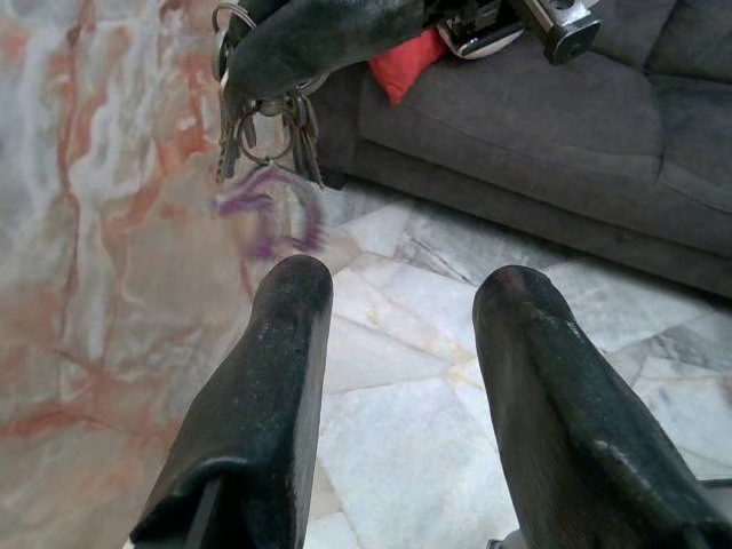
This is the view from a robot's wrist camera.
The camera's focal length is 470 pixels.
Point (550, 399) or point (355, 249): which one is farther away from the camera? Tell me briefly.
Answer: My answer is point (355, 249).
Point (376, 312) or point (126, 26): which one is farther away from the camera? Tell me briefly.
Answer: My answer is point (376, 312).
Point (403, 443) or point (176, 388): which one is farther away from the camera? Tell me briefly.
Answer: My answer is point (403, 443).
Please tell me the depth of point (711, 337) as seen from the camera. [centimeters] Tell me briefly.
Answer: Maybe 118.9cm.
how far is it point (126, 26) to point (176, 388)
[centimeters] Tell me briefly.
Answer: Roughly 39.0cm.
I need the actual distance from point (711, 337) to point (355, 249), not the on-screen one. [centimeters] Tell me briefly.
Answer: 95.5cm or so.
